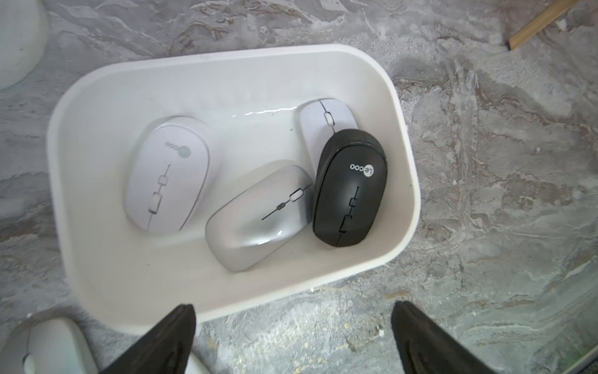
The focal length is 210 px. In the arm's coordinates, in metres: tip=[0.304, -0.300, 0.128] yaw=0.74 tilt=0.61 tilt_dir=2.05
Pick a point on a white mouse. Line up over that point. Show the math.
White mouse: at (168, 175)
Where the gripper would land: (273, 261)
Gap right in the picture ≈ -0.088 m
Gap up in the picture ≈ 0.072 m
Picture right, in the arm's axes = (cos(yaw), sin(yaw)) = (cos(0.74), sin(0.74)) = (0.738, 0.674)
Picture up, in the arm's axes = (-sin(yaw), cos(yaw)) = (-0.674, 0.738)
Move = gap right × picture right + gap up × picture up = -0.088 × (0.738, 0.674) + 0.072 × (-0.674, 0.738) = (-0.113, -0.006) m
New position = tip + move = (0.304, -0.300) + (-0.113, -0.006) = (0.191, -0.306) m
Length of the move = √((-0.113)² + (-0.006)²) = 0.113 m
Already lined up (within 0.02 m)? 0.113 ≥ 0.02, so no
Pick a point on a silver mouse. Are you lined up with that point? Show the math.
Silver mouse: at (255, 217)
Where the gripper would land: (273, 261)
Gap right in the picture ≈ -0.017 m
Gap up in the picture ≈ 0.040 m
Picture right, in the arm's axes = (cos(yaw), sin(yaw)) = (cos(0.74), sin(0.74)) = (0.738, 0.674)
Picture up, in the arm's axes = (-sin(yaw), cos(yaw)) = (-0.674, 0.738)
Move = gap right × picture right + gap up × picture up = -0.017 × (0.738, 0.674) + 0.040 × (-0.674, 0.738) = (-0.040, 0.018) m
New position = tip + move = (0.304, -0.300) + (-0.040, 0.018) = (0.264, -0.282) m
Length of the move = √((-0.040)² + 0.018²) = 0.044 m
Lined up (within 0.02 m)? 0.044 ≥ 0.02, so no
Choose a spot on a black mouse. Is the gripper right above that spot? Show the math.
Black mouse: at (351, 191)
Where the gripper would land: (273, 261)
Gap right in the picture ≈ 0.057 m
Gap up in the picture ≈ 0.058 m
Picture right, in the arm's axes = (cos(yaw), sin(yaw)) = (cos(0.74), sin(0.74)) = (0.738, 0.674)
Picture up, in the arm's axes = (-sin(yaw), cos(yaw)) = (-0.674, 0.738)
Move = gap right × picture right + gap up × picture up = 0.057 × (0.738, 0.674) + 0.058 × (-0.674, 0.738) = (0.003, 0.081) m
New position = tip + move = (0.304, -0.300) + (0.003, 0.081) = (0.307, -0.219) m
Length of the move = √(0.003² + 0.081²) = 0.081 m
Lined up (within 0.02 m)? 0.081 ≥ 0.02, so no
